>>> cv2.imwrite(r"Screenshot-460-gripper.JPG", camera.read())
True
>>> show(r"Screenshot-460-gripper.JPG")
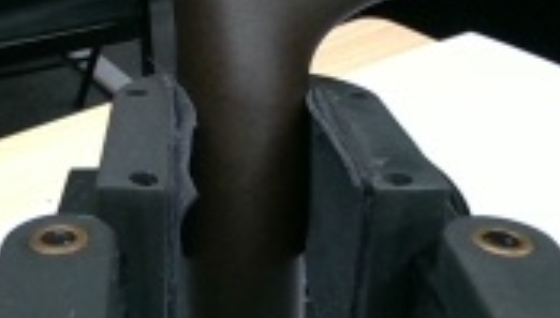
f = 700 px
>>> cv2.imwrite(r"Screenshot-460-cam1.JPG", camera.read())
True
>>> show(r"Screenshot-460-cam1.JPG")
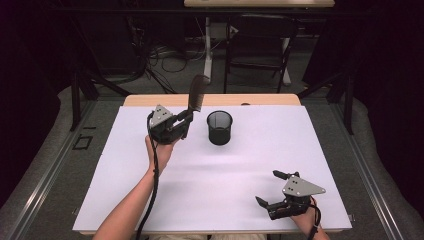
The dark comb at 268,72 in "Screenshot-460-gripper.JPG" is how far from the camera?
10.0 cm

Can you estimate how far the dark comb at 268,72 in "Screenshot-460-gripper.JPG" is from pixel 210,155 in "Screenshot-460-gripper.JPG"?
1.5 cm

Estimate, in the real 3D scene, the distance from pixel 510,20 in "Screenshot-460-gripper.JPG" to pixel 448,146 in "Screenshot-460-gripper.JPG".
86.5 cm

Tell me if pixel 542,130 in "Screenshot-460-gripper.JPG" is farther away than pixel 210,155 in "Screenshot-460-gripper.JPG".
yes

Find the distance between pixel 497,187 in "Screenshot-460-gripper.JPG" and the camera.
42.6 cm

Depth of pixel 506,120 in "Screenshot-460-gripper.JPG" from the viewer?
49.4 cm

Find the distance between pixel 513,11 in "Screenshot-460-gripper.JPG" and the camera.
122.9 cm

